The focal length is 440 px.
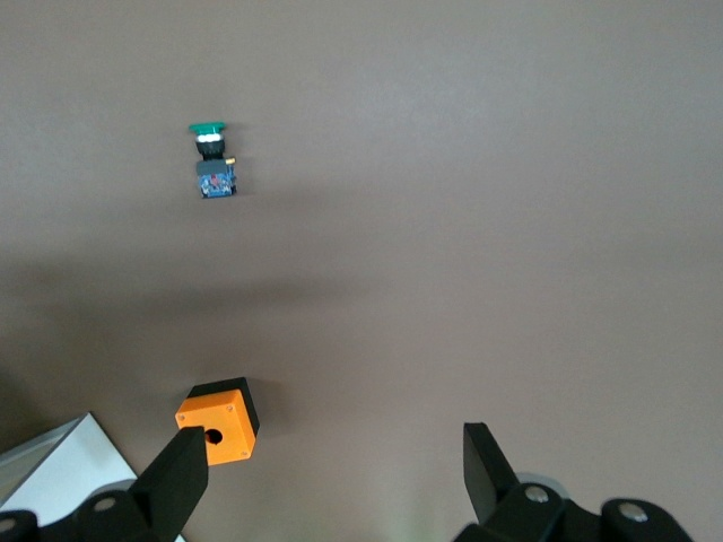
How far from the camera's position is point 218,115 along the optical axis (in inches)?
18.83

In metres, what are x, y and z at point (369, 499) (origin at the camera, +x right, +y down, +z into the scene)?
(0.009, 0.330, 0.633)

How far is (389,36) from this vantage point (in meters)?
0.463

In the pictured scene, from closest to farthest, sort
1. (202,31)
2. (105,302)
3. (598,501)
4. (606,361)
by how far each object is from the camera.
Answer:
(202,31) → (105,302) → (606,361) → (598,501)

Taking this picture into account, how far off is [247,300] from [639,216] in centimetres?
49.1

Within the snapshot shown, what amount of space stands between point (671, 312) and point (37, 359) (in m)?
0.817

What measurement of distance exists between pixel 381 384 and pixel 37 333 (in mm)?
436

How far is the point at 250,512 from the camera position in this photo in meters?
0.630

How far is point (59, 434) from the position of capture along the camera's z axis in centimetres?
54.9

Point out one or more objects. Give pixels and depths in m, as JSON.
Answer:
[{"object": "orange box", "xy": [220, 420], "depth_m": 0.512}, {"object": "green-capped switch", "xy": [211, 162], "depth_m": 0.466}]

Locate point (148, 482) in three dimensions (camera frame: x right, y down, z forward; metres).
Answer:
(-0.057, 0.055, 0.114)

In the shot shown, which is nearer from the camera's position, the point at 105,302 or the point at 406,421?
the point at 105,302

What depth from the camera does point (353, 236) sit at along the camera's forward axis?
523 millimetres

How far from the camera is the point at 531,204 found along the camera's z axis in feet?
1.708

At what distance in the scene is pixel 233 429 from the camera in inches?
20.34

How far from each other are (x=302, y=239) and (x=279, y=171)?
3.28 inches

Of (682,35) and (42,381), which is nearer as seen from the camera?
(682,35)

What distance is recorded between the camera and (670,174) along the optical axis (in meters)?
0.517
